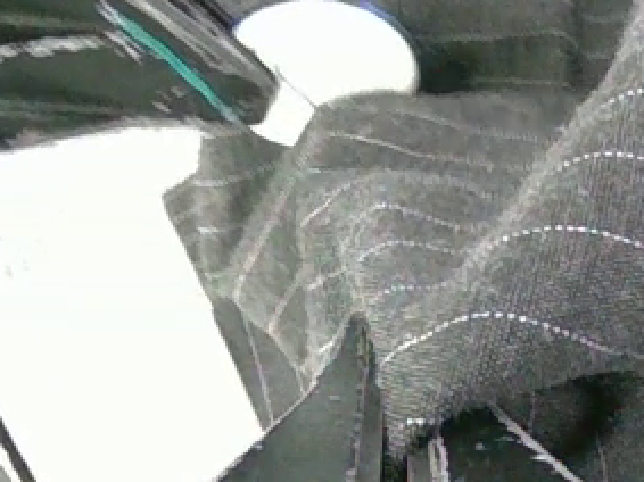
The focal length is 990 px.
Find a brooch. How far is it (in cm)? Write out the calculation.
Location: (333, 51)
Edge pixels: (296, 1), (338, 99)
Span in the image = sqrt((338 - 296)^2 + (99 - 1)^2) = 107 px
True span: about 2.1 cm
Distance from the camera = focal length * true span / span in the image = 990 * 2.1 / 107 = 19.4 cm
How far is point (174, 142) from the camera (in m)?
0.38
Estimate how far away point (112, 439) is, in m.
0.35
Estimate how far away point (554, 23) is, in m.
0.23
